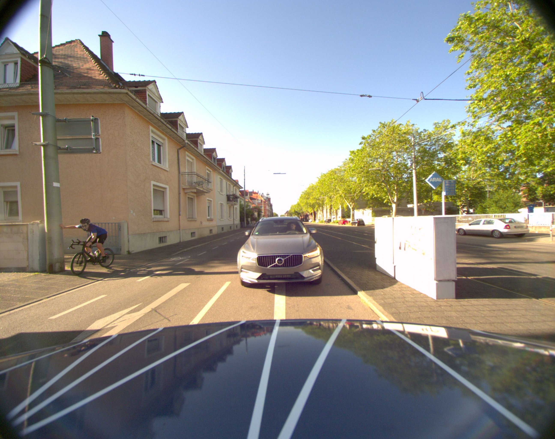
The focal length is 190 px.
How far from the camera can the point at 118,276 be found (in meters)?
6.46

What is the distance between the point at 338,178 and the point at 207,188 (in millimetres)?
31363

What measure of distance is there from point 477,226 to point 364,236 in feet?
29.1

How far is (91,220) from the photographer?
9242 millimetres

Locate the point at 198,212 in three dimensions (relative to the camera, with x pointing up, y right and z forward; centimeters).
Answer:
(83, -712, 1727)

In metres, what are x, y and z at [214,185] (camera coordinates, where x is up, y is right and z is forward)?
(4.00, -7.10, 21.58)

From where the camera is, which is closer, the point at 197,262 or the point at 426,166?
the point at 197,262

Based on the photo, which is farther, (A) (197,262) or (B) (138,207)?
(B) (138,207)

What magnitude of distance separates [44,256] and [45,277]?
0.62 metres

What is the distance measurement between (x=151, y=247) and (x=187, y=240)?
4.23 metres

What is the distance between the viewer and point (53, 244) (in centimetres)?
584

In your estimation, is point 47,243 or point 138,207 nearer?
point 47,243

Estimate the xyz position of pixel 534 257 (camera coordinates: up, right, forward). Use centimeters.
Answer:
(-126, 898, 683)

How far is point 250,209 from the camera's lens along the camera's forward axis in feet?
139

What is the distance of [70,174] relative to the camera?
9179 millimetres

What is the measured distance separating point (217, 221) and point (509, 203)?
31153 millimetres

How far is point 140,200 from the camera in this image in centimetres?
1016

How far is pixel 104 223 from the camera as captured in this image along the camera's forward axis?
364 inches

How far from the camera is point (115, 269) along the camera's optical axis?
23.3 ft

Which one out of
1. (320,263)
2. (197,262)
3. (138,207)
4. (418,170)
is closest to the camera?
(320,263)

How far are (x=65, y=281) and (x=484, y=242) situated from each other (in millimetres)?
19379

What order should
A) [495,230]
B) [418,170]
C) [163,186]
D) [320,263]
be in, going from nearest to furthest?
[320,263]
[163,186]
[495,230]
[418,170]

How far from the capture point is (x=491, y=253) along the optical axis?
25.8 feet
